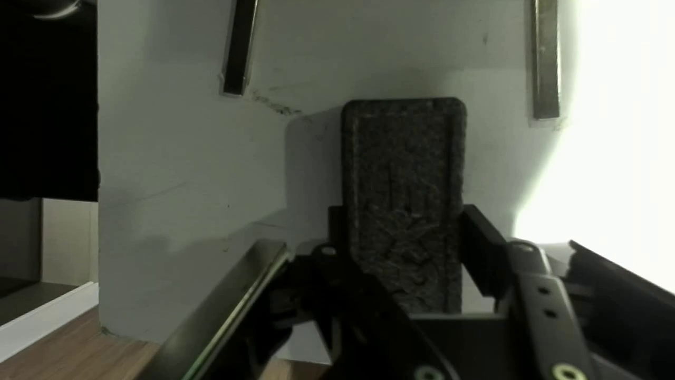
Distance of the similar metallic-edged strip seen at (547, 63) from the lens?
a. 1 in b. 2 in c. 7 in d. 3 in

c

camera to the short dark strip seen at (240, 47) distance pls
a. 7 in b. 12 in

a

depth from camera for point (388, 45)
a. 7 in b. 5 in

a

